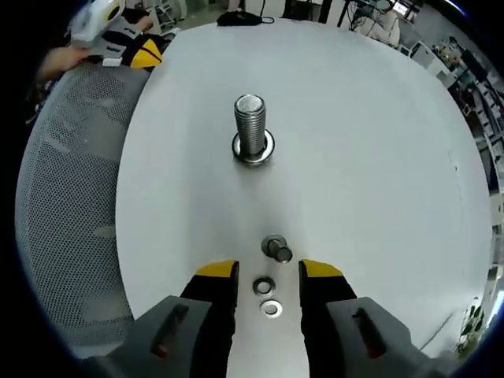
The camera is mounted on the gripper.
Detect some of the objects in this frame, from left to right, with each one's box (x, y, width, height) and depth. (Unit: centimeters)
- silver metal washer: [232, 130, 43, 36], 13.6 cm
- silver metal bolt: [232, 94, 43, 71], 12.2 cm
- silver metal washer: [253, 276, 23, 21], 12.1 cm
- silver metal washer: [260, 299, 23, 20], 11.5 cm

